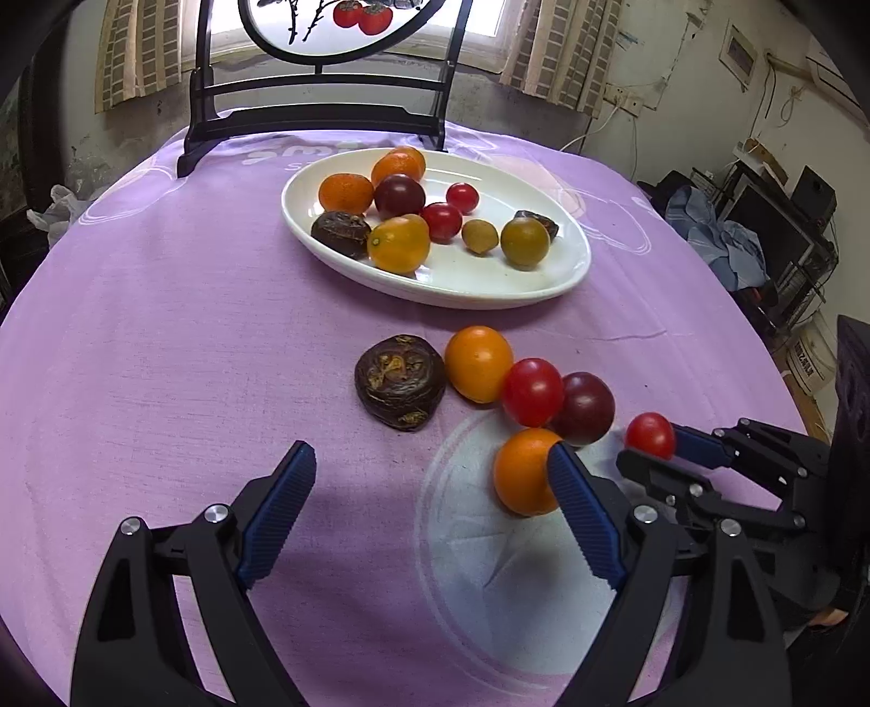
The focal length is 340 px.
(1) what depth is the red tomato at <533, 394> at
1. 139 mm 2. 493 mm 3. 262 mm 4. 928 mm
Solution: 1
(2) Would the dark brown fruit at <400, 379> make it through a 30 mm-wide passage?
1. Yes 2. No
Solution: 2
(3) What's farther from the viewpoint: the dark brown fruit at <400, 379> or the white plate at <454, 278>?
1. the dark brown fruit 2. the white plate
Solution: 2
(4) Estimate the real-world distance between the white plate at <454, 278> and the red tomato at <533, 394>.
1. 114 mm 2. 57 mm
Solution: 1
